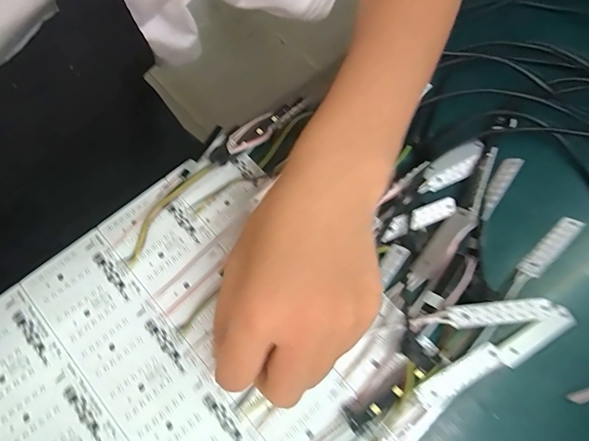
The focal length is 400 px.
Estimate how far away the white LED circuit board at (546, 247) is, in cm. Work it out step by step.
Edges: (576, 219), (525, 275)
Actual span ≈ 5.3 cm
Apparent span = √((576 - 525)² + (275 - 219)²) = 76 px
Distance from the camera = focal length · actual span / apparent span = 400 · 5.3 / 76 = 27.9 cm
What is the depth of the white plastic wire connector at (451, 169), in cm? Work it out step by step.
Edges: (418, 187), (480, 156)
Actual span ≈ 5.1 cm
Apparent span = √((480 - 418)² + (187 - 156)²) = 69 px
Distance from the camera = focal length · actual span / apparent span = 400 · 5.1 / 69 = 29.6 cm
